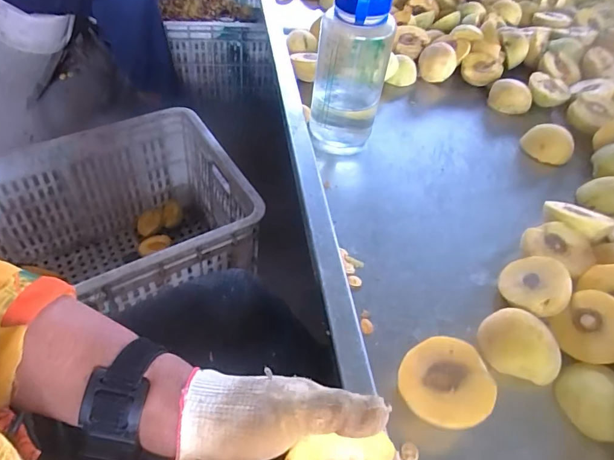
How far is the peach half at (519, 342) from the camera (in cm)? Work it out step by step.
Opposite edges: (477, 346), (559, 346)
Physical size ≈ 7.4 cm
Apparent size = 559 - 477 = 82 px
Focal length ≈ 450 px
Distance from the camera = focal length · physical size / apparent size = 450 · 7.4 / 82 = 40.6 cm
